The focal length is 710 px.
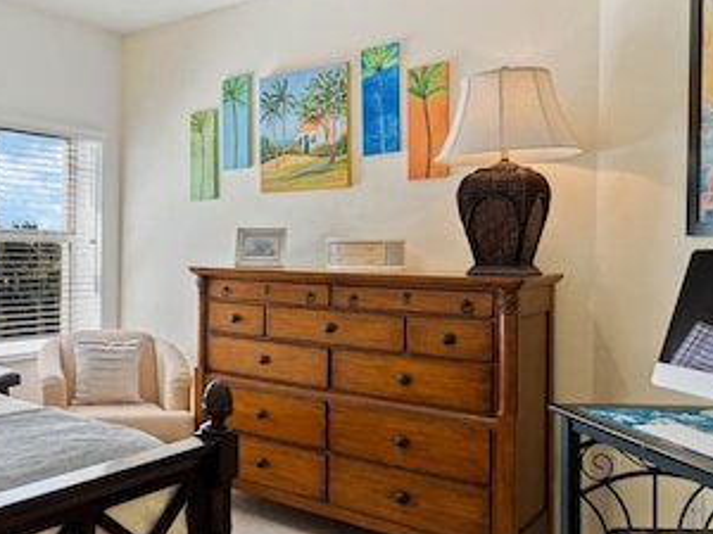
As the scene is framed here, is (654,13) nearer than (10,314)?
Yes

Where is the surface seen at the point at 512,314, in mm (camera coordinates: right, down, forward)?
(544, 174, 2842)

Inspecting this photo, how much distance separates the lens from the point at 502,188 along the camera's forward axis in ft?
9.89

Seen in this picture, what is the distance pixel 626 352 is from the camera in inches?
122

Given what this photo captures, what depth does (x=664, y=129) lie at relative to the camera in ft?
9.62

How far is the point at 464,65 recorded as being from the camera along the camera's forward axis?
3463 mm

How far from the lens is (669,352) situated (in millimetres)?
2338

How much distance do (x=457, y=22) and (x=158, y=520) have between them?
260 centimetres

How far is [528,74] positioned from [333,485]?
188 centimetres

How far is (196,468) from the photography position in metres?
2.09

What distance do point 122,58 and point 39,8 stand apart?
722 millimetres

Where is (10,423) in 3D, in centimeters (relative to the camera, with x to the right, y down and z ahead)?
(-115, 53, 220)

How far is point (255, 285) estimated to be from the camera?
3.40 m

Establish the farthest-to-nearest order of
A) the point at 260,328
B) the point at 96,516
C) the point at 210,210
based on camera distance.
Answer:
the point at 210,210, the point at 260,328, the point at 96,516

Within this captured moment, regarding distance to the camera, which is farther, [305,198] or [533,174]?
[305,198]

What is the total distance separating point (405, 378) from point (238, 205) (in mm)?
1629

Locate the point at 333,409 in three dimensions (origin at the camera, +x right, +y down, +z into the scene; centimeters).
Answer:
(-12, 62, 318)

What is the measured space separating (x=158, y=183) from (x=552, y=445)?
8.86 ft

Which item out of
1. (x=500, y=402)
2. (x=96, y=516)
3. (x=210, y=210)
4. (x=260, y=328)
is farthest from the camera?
(x=210, y=210)

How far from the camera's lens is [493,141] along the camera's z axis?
2939 millimetres

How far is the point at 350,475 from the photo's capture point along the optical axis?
3140mm

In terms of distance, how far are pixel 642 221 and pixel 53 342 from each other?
113 inches
